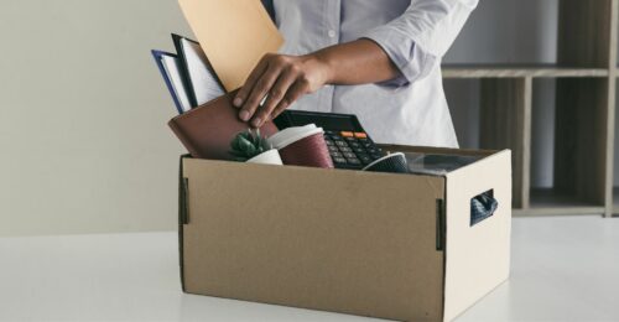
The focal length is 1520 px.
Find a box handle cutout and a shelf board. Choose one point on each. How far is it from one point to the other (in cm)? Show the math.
Box handle cutout: pixel (483, 207), depth ≈ 197.8 cm
Shelf board: pixel (519, 71), depth ≈ 425.7 cm
Gap in the image plane ≈ 47.8 cm
Depth gap = 425.7 - 197.8 = 227.9 cm
Total distance = sqrt(gap in the image plane^2 + depth gap^2) = sqrt(47.8^2 + 227.9^2) = 232.9 cm
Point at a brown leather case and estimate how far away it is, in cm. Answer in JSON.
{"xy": [213, 128], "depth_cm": 198.3}
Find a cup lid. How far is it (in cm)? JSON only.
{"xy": [292, 135], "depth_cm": 199.9}
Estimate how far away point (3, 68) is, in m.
4.442
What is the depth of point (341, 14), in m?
2.685
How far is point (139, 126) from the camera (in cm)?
457.0
